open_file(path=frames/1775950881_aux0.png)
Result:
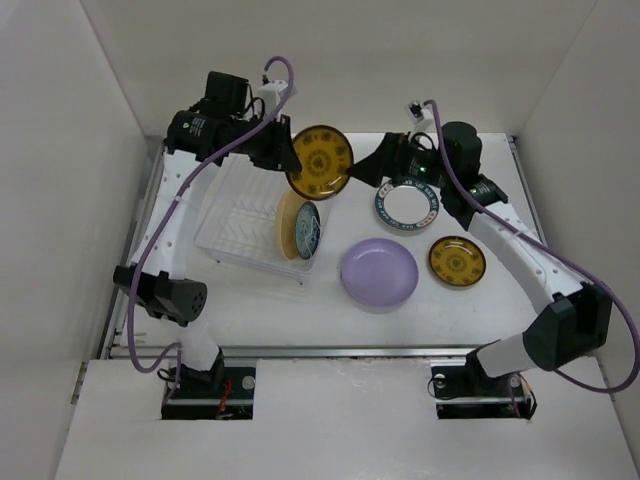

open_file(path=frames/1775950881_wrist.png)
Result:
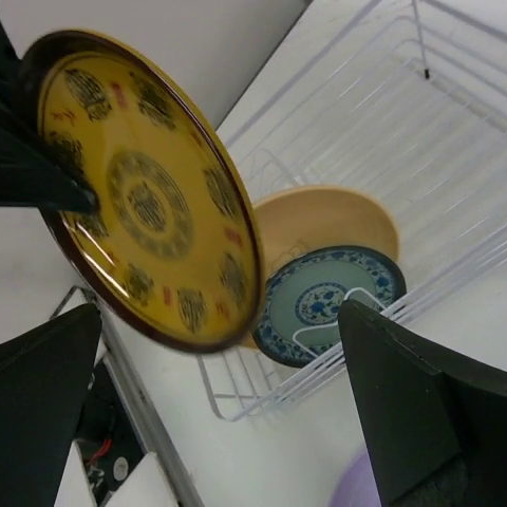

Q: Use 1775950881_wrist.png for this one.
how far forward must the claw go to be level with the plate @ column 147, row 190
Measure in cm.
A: 6.5 cm
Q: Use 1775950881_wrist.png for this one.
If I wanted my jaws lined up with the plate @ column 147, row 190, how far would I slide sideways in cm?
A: 3.4 cm left
